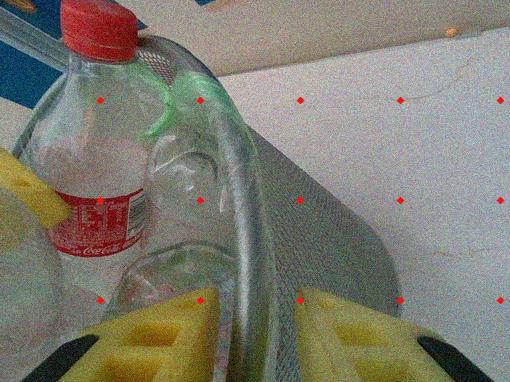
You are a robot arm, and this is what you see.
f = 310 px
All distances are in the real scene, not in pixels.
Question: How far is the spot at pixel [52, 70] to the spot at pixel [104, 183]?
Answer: 649 millimeters

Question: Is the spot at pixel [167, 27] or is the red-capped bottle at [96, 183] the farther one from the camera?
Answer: the spot at pixel [167, 27]

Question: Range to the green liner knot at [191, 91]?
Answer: 119 millimeters

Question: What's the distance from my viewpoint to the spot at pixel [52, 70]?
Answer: 647 millimeters

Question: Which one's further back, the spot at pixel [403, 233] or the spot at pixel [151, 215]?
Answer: the spot at pixel [403, 233]

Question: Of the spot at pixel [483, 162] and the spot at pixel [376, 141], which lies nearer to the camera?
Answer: the spot at pixel [483, 162]

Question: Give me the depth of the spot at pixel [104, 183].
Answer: 157 millimeters

